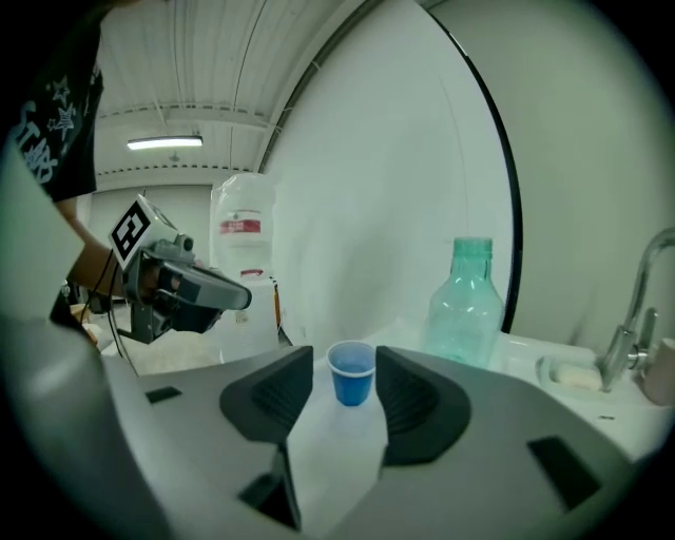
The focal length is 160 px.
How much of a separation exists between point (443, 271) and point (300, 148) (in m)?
1.37

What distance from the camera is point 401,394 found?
0.08 meters

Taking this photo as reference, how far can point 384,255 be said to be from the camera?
50.2cm

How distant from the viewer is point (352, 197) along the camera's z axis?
2.006 ft

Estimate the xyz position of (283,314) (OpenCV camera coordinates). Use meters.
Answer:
(-0.583, 0.475, 1.529)

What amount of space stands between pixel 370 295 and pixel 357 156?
56.2cm

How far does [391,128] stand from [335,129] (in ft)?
1.38

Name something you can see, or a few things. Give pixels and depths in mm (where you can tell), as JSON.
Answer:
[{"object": "cup", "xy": [351, 371]}, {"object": "bottle", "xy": [464, 301], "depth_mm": 205}]

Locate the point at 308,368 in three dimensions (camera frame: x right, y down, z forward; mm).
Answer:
(-21, 67, 95)

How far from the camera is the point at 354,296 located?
0.63 meters

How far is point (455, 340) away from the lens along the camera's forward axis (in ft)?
0.72

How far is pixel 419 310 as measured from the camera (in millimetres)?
406

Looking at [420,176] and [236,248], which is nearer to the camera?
[420,176]

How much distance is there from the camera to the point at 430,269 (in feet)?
1.24

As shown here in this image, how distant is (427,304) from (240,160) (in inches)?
159.01

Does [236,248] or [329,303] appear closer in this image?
[236,248]

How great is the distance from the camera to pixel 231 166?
9.206ft
